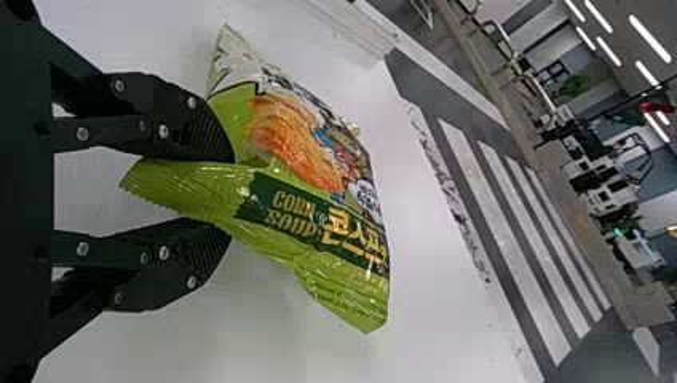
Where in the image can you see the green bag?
(304,150)

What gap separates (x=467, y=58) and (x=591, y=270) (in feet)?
13.967

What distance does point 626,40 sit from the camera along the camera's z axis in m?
8.096

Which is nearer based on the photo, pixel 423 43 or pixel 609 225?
pixel 423 43

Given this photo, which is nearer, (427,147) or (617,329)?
(427,147)

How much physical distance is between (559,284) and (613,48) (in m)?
9.469

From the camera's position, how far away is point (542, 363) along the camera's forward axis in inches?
91.65

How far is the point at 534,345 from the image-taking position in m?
2.366

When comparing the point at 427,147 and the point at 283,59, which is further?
the point at 427,147

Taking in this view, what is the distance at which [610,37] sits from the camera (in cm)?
905.9

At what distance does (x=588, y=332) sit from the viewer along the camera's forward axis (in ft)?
11.279

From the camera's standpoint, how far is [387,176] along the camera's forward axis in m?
0.427

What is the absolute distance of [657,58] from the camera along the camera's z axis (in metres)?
7.107

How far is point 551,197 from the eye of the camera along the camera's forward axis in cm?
572.9

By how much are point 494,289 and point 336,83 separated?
90.71 inches

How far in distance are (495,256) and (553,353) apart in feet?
2.624

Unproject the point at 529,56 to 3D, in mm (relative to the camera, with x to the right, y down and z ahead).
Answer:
(6922, -4992, 12860)

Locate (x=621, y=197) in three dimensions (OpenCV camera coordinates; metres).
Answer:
(6.343, 0.161, 7.842)
